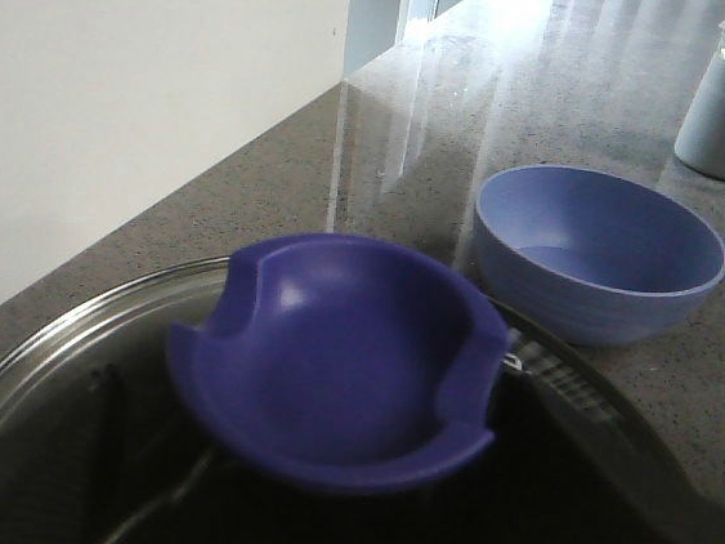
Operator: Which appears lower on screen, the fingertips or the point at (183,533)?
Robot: the point at (183,533)
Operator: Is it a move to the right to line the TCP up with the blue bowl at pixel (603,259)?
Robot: yes
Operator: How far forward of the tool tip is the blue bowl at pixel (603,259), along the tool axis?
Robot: approx. 12.5 inches
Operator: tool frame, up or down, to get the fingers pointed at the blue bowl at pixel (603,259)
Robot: down
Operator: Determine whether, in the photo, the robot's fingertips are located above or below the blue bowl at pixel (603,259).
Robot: below
